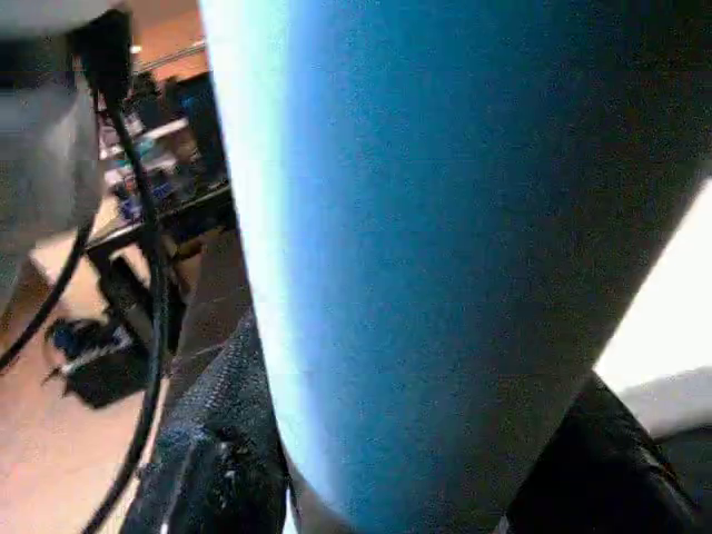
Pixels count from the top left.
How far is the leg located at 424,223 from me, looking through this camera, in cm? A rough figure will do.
4

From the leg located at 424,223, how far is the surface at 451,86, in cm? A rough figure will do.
1

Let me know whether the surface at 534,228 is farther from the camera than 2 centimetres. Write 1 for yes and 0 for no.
1

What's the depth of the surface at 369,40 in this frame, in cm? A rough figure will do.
3

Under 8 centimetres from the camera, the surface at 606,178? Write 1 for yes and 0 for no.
1

